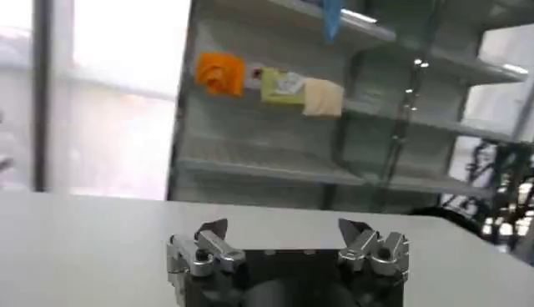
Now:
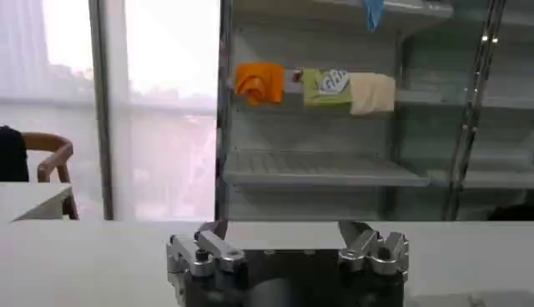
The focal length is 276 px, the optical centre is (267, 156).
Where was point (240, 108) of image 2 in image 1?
[198, 96]
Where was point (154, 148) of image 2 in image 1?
[100, 128]
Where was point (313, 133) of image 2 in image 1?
[266, 129]
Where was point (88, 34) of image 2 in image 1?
out of view
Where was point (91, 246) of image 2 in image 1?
[49, 217]
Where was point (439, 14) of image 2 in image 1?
[384, 38]
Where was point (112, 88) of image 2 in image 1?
[55, 56]
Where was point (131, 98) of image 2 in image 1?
[74, 70]
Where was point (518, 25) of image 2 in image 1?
[441, 58]
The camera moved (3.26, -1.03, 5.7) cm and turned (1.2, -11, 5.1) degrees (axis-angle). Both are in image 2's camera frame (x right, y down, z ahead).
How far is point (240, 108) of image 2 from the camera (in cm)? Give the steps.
Match in image 1: (198, 96)
Lens distortion: small
Without the rotation = (198, 96) rotated by (-1.2, 11, -5.1) degrees = (248, 108)
Parallax in x = 248 - 240 = 8 px, too small to triangulate
Depth by eye ≈ 142.0 cm
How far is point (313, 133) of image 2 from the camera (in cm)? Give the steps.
Match in image 1: (266, 129)
Lens distortion: small
Without the rotation = (266, 129) rotated by (-1.2, 11, -5.1) degrees = (317, 132)
Parallax in x = 317 - 313 = 4 px, too small to triangulate
Depth by eye ≈ 149.6 cm
